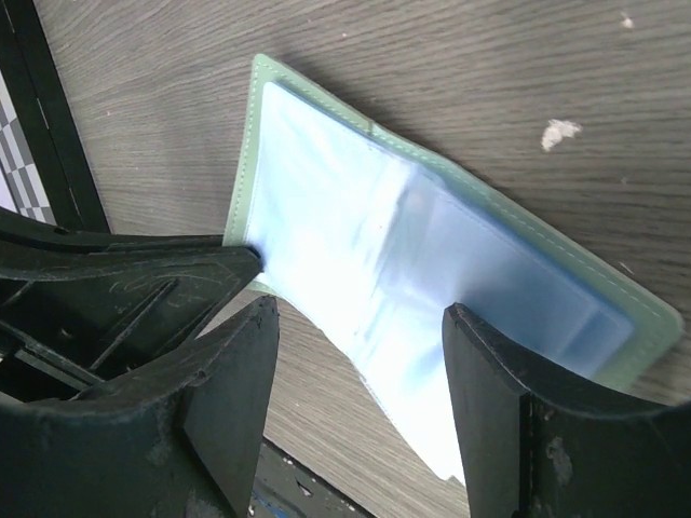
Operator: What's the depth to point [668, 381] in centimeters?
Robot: Roughly 11.3 cm from the viewpoint.
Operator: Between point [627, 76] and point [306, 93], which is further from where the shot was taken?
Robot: Point [306, 93], it's more distant.
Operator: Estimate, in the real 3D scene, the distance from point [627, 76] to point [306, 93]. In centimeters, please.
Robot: Just about 10.3 cm.
